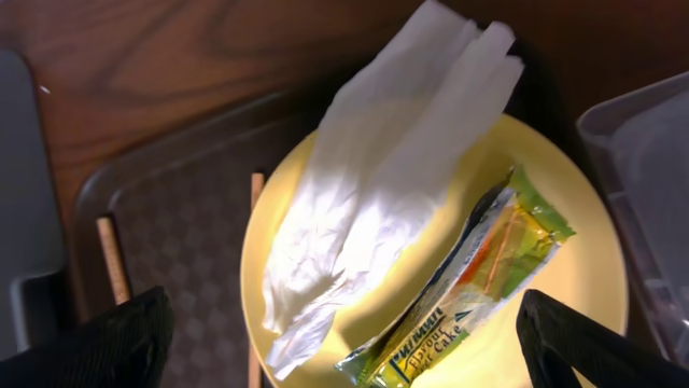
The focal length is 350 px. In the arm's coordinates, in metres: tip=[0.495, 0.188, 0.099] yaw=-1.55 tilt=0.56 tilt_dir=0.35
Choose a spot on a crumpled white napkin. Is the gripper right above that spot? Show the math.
Crumpled white napkin: at (377, 182)
Spot straight below the gripper: (375, 277)
Gap right in the picture ≈ 0.002 m
Gap up in the picture ≈ 0.048 m
Picture right, in the arm's axes = (cos(yaw), sin(yaw)) = (cos(-1.55), sin(-1.55)) = (0.021, -1.000)
Picture up, in the arm's axes = (-sin(yaw), cos(yaw)) = (1.000, 0.021)
Move = gap right × picture right + gap up × picture up = 0.002 × (0.021, -1.000) + 0.048 × (1.000, 0.021) = (0.048, -0.001) m
Goal = tip + move = (0.495, 0.188) + (0.048, -0.001) = (0.543, 0.187) m
Length of the move = √(0.048² + (-0.001)²) = 0.048 m
Lined up (within 0.02 m)? 0.048 ≥ 0.02, so no
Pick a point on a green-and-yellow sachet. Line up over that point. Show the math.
Green-and-yellow sachet: at (474, 279)
Spot straight below the gripper: (375, 277)
Gap right in the picture ≈ 0.049 m
Gap up in the picture ≈ 0.000 m
Picture right, in the arm's axes = (cos(yaw), sin(yaw)) = (cos(-1.55), sin(-1.55)) = (0.021, -1.000)
Picture up, in the arm's axes = (-sin(yaw), cos(yaw)) = (1.000, 0.021)
Move = gap right × picture right + gap up × picture up = 0.049 × (0.021, -1.000) + 0.000 × (1.000, 0.021) = (0.001, -0.049) m
Goal = tip + move = (0.495, 0.188) + (0.001, -0.049) = (0.496, 0.139) m
Length of the move = √(0.001² + (-0.049)²) = 0.049 m
Lined up to begin with (within 0.02 m)? 0.049 ≥ 0.02, so no
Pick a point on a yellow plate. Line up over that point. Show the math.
Yellow plate: at (571, 291)
Spot straight below the gripper: (375, 277)
Gap right in the picture ≈ 0.096 m
Gap up in the picture ≈ -0.006 m
Picture right, in the arm's axes = (cos(yaw), sin(yaw)) = (cos(-1.55), sin(-1.55)) = (0.021, -1.000)
Picture up, in the arm's axes = (-sin(yaw), cos(yaw)) = (1.000, 0.021)
Move = gap right × picture right + gap up × picture up = 0.096 × (0.021, -1.000) + (-0.006) × (1.000, 0.021) = (-0.004, -0.096) m
Goal = tip + move = (0.495, 0.188) + (-0.004, -0.096) = (0.491, 0.092) m
Length of the move = √((-0.004)² + (-0.096)²) = 0.096 m
Lined up to begin with (within 0.02 m)? 0.096 ≥ 0.02, so no
